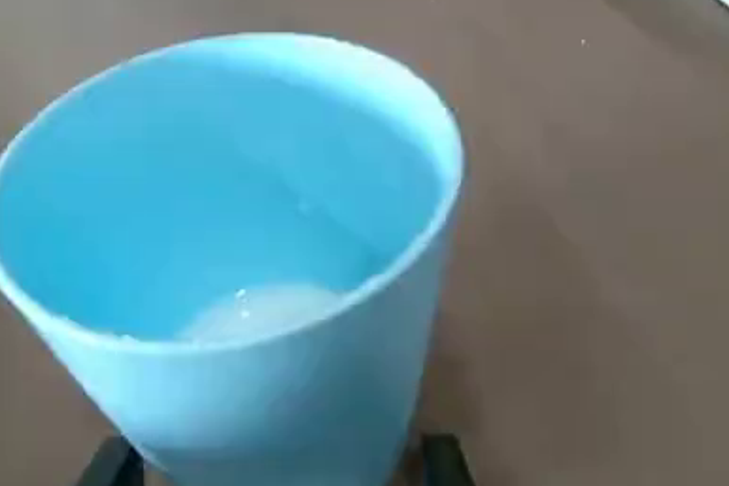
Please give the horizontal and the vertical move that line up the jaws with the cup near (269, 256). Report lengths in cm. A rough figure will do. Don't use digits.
Left zero centimetres; up four centimetres.
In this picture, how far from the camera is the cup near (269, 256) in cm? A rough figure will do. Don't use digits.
Seventeen centimetres.
